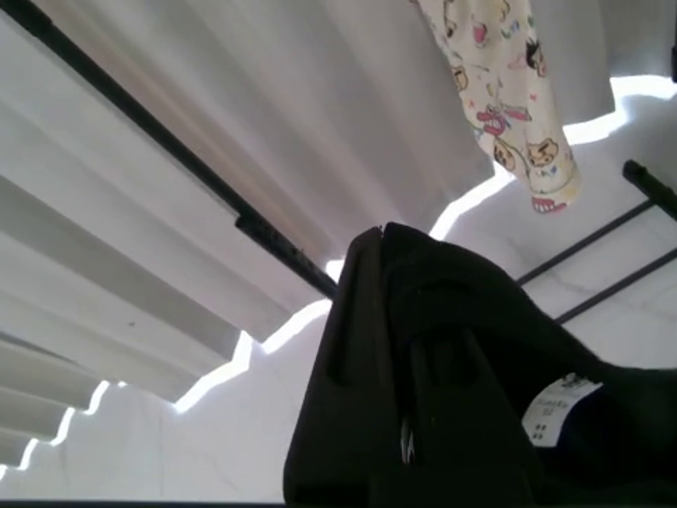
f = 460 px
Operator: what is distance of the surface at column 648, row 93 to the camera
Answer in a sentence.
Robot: Looking through the camera, the surface at column 648, row 93 is about 4.0 feet away.
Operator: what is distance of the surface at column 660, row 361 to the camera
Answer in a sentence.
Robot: Looking through the camera, the surface at column 660, row 361 is about 3.1 feet away.
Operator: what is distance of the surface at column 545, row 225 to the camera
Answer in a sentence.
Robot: Looking through the camera, the surface at column 545, row 225 is about 4.0 feet away.
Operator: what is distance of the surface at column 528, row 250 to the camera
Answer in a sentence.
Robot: Looking through the camera, the surface at column 528, row 250 is about 4.0 feet away.
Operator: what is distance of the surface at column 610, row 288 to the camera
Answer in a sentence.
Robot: Looking through the camera, the surface at column 610, row 288 is about 3.5 feet away.
